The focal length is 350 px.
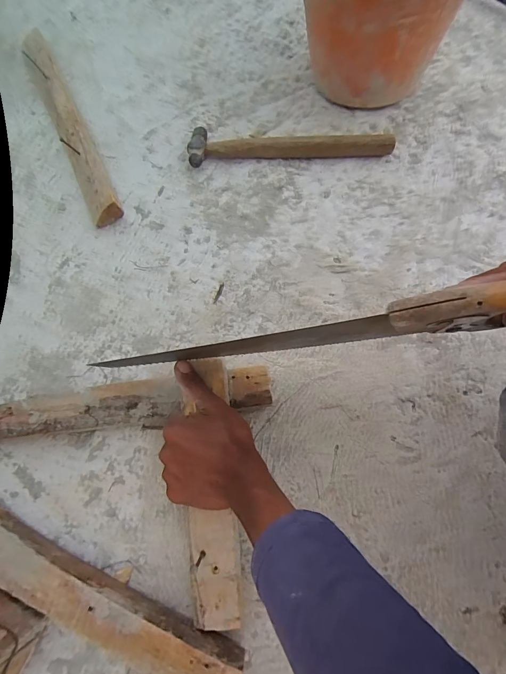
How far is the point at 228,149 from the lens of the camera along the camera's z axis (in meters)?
0.572

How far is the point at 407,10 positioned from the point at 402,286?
363 mm

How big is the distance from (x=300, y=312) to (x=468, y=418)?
10.10 inches

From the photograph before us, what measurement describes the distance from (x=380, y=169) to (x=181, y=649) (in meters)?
0.690

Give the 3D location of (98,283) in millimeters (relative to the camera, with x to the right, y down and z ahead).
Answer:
(-232, -80, 520)

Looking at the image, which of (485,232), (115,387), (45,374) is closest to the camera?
(115,387)

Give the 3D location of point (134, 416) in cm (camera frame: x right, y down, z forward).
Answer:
(-14.6, 9.8, 42.6)

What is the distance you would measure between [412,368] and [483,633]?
0.958 feet

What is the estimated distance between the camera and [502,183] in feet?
1.843

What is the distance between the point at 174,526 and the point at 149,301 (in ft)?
0.983

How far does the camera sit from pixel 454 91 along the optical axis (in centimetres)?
62.0

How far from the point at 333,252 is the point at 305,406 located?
238mm

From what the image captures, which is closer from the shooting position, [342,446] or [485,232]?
[342,446]

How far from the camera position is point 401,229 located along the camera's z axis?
536mm

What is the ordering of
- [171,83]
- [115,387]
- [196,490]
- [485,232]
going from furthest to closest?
[171,83] → [485,232] → [115,387] → [196,490]

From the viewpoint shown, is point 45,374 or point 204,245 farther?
point 204,245

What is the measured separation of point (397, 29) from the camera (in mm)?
488

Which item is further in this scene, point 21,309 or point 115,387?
point 21,309

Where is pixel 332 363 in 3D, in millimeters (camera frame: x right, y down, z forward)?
(109, 37, 473)

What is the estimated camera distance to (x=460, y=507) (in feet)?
1.340

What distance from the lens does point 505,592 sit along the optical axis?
0.382 m

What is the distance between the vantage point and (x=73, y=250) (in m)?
0.538

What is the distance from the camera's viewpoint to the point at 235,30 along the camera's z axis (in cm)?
68.5
